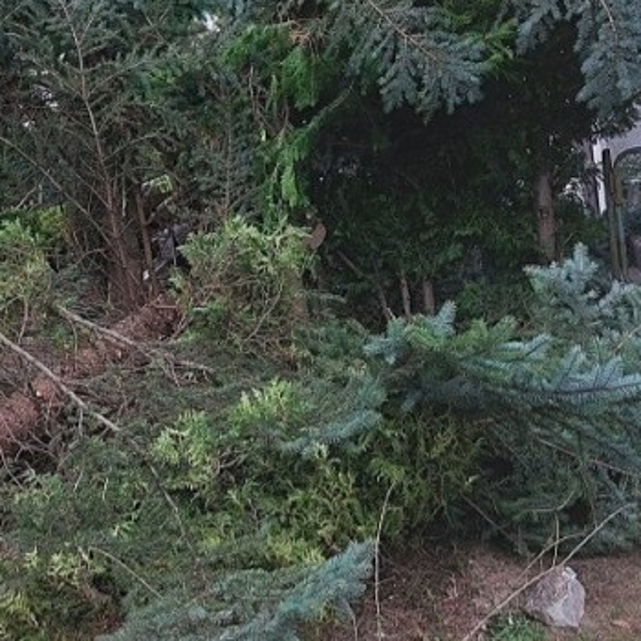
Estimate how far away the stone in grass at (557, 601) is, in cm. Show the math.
Opposite edges: (522, 600), (585, 600)
True size ≈ 19.8 cm
Apparent size = 585 − 522 = 63 px
Focal length ≈ 1120 px
Depth = focal length × true size ÷ apparent size = 1120 × 19.8 ÷ 63 = 352.0 cm
